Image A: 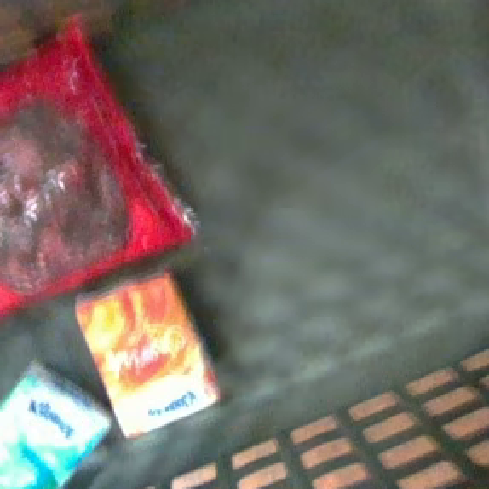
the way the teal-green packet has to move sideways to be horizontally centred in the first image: right.
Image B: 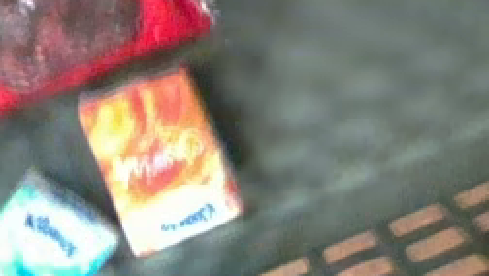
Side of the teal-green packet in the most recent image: left.
